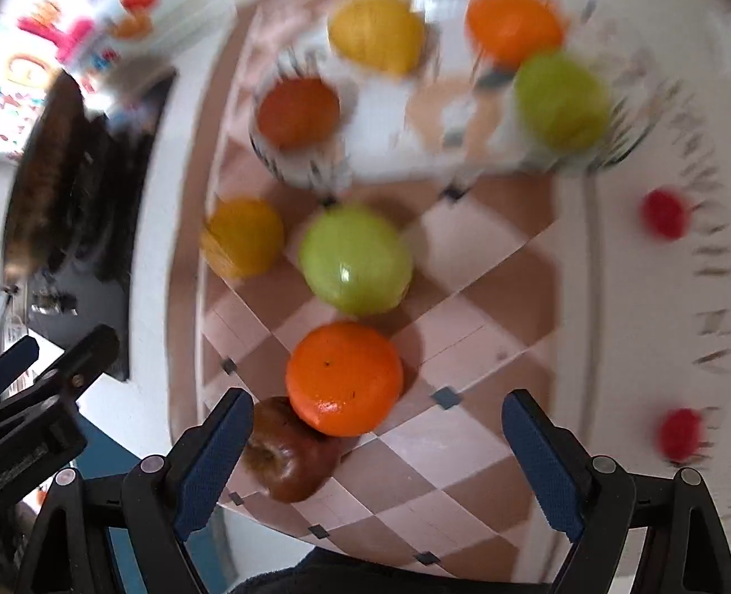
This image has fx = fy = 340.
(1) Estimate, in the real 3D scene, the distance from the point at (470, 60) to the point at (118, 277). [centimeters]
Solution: 41.5 cm
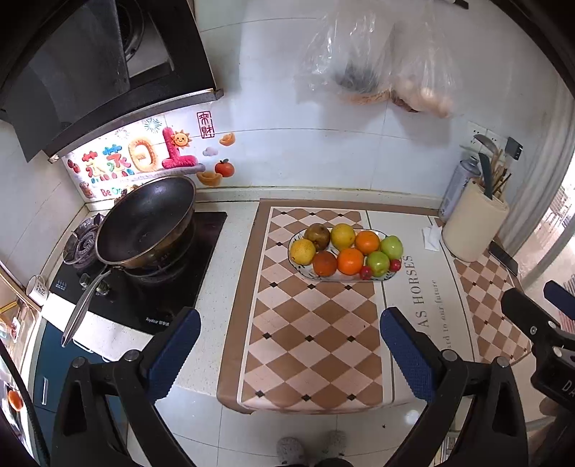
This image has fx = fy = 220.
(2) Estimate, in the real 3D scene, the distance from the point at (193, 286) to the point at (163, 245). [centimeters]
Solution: 13.3 cm
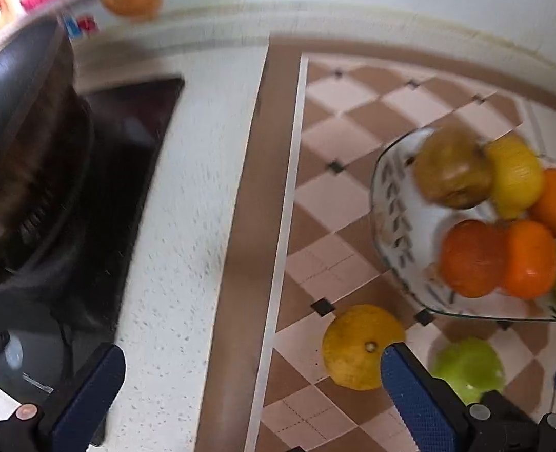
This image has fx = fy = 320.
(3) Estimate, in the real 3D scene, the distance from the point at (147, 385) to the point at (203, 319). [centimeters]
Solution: 7.8 cm
